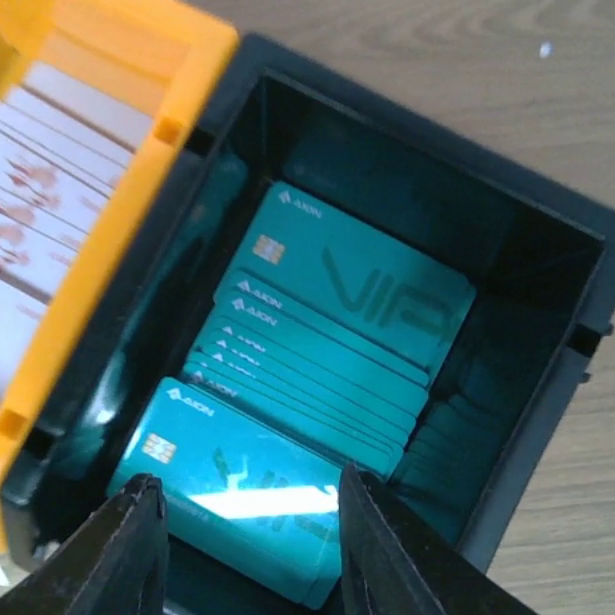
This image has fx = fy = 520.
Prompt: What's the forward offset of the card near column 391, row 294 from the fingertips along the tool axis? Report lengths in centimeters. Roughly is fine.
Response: 12 cm.

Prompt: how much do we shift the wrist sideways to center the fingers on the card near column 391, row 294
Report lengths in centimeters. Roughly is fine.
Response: 5 cm right, more or less.

